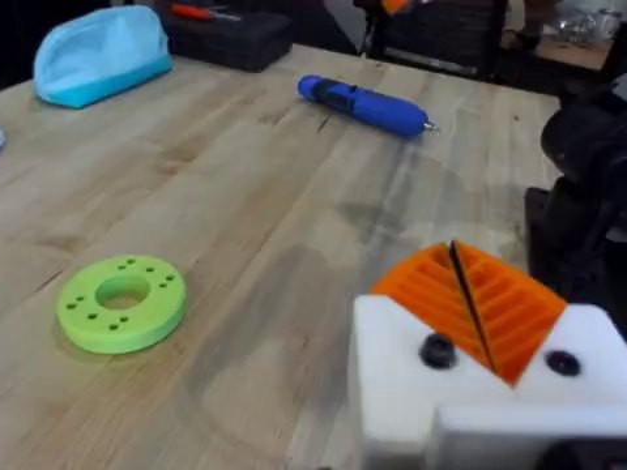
[INFO] the screwdriver at (379, 110) real-world length: 8 in.
[INFO] gripper opening for the green disc: 3 in.
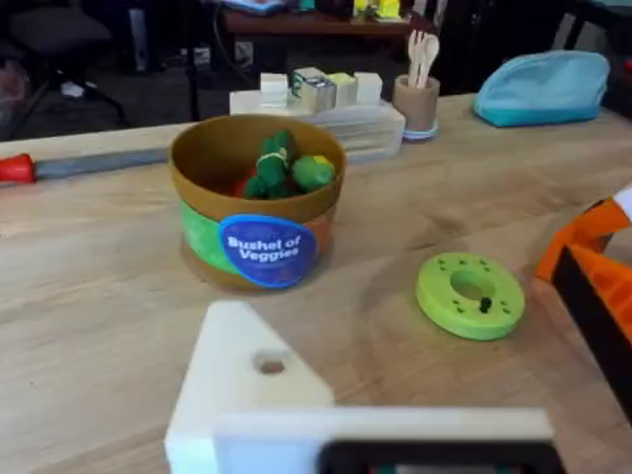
[INFO] gripper opening for the blue pouch: 4 in.
